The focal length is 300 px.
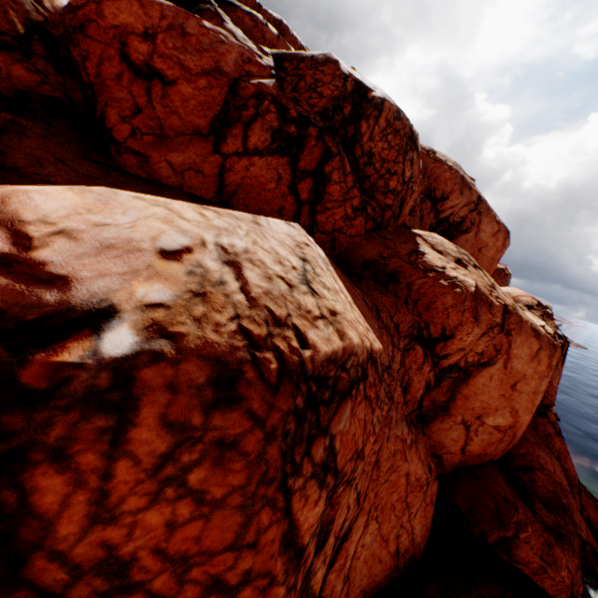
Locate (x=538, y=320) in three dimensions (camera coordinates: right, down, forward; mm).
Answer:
(20239, 1854, 25250)

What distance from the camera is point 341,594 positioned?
33.4 feet

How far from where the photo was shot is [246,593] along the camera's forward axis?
392cm

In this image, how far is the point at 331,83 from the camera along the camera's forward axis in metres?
12.6

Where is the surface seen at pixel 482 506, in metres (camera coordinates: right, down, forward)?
(10.30, 11.66, 16.77)

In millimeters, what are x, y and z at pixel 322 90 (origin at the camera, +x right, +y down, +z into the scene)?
(990, -8676, 12422)

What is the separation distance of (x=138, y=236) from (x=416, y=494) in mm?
13869

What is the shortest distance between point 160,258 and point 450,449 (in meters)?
20.3

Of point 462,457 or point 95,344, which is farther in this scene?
point 462,457

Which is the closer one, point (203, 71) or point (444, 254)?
point (203, 71)

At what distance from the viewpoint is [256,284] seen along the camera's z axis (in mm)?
4871

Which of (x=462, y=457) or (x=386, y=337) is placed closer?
(x=386, y=337)

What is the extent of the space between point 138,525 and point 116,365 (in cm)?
196

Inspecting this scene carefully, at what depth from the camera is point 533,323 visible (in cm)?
1906

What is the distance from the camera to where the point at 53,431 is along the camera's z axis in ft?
9.87

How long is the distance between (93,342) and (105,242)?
1.70 m

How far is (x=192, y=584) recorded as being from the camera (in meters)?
3.73

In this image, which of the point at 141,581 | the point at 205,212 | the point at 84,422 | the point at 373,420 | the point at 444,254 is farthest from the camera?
the point at 444,254

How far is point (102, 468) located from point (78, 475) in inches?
9.0

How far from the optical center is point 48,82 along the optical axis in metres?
10.6

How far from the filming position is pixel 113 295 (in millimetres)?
3604

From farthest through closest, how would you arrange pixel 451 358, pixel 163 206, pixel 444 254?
1. pixel 444 254
2. pixel 451 358
3. pixel 163 206

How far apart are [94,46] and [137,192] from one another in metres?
5.51
